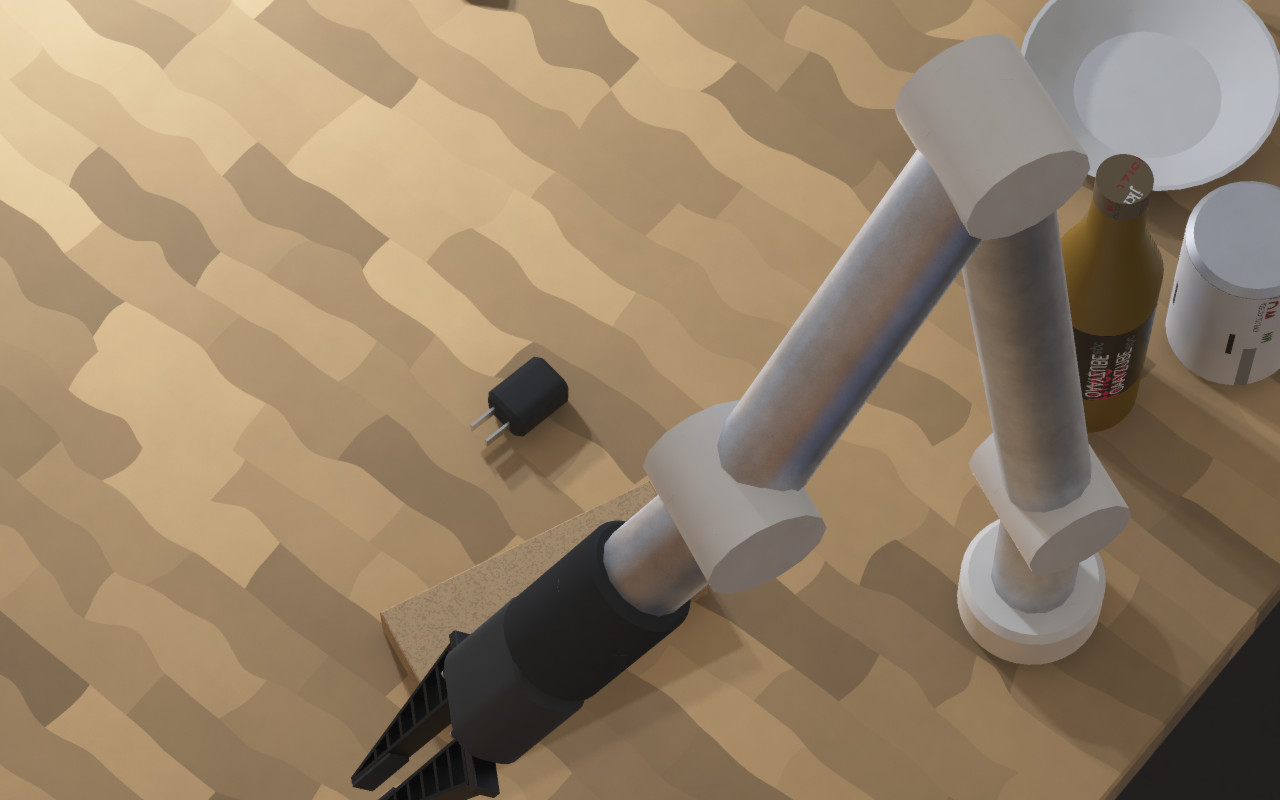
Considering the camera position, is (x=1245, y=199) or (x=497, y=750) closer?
(x=497, y=750)

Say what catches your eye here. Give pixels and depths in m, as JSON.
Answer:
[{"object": "plug", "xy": [525, 399], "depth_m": 2.316}, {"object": "bottle", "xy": [1113, 289], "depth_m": 2.195}]

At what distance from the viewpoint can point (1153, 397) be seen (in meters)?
2.341

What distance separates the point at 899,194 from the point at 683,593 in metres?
0.231

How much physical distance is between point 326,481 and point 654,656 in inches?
8.36

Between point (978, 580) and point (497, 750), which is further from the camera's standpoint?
point (978, 580)

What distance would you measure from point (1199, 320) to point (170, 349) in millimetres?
580

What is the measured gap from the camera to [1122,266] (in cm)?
218.5

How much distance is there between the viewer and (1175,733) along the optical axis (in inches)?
120.89

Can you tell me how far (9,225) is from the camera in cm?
239.6

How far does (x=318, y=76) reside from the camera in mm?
2441

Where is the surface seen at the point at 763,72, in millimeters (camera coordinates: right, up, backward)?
(73, 193, -2441)

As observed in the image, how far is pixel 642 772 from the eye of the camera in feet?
7.342

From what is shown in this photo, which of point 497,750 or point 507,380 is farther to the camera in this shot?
point 507,380

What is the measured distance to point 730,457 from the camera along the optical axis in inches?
73.04

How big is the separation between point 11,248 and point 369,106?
0.225m

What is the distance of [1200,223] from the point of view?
2266 millimetres

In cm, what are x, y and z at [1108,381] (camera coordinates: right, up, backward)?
(25.7, 1.0, -227.6)
